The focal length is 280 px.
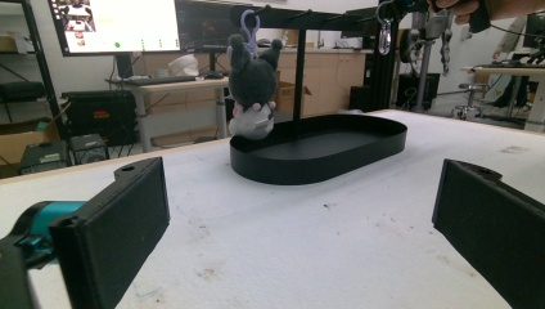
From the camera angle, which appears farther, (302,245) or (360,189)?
(360,189)

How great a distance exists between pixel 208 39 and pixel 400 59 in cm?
261.0

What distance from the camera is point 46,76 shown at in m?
2.217

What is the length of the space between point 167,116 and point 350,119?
5.036 feet

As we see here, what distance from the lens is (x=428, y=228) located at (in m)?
0.229

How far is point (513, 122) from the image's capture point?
2894 millimetres

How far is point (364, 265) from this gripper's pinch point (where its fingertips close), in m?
0.115

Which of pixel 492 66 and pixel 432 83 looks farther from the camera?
pixel 432 83

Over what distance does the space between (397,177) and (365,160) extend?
0.044m

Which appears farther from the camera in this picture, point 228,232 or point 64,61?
point 64,61

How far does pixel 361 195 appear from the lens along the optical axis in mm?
285

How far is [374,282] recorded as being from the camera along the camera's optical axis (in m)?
0.175

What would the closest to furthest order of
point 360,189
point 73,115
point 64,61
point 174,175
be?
point 360,189 < point 174,175 < point 73,115 < point 64,61

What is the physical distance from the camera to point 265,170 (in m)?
0.305

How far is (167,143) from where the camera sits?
2553mm

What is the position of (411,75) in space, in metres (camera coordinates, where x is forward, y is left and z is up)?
(3.460, -1.733, 0.986)

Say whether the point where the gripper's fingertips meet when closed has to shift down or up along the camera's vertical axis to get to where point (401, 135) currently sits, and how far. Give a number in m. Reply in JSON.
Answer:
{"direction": "up", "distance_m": 0.034}

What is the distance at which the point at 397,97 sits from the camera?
3.644 metres

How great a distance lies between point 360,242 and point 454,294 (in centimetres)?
6.5

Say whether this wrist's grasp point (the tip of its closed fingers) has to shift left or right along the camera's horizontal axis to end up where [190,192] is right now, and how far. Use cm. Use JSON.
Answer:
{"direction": "left", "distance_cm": 9.6}

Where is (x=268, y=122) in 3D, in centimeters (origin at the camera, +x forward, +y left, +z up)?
(35.7, 0.6, 4.0)

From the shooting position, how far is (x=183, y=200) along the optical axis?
10.97 inches

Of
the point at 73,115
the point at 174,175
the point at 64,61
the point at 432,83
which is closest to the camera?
the point at 174,175

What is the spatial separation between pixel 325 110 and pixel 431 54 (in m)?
1.794

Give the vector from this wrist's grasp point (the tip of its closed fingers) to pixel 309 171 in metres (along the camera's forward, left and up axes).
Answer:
(0.190, -0.030, -0.011)

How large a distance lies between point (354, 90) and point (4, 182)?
3225 millimetres

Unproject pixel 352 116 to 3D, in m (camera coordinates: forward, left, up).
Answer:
(0.522, -0.150, 0.071)
